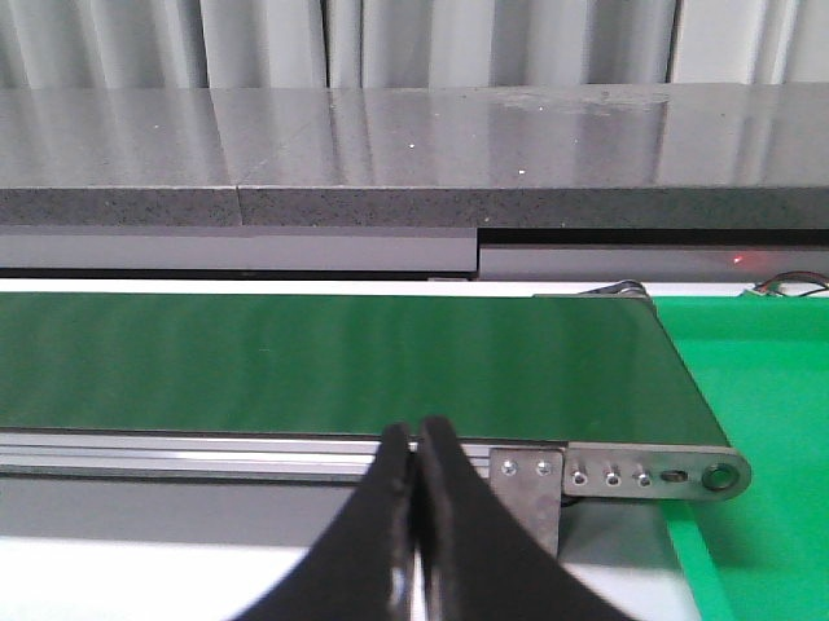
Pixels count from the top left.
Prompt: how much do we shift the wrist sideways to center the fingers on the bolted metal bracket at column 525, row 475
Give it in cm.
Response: 4.9 cm right to line up with the bolted metal bracket at column 525, row 475.

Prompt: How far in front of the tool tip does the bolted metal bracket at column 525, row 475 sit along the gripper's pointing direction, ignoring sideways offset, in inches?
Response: About 5.9 in, forward only.

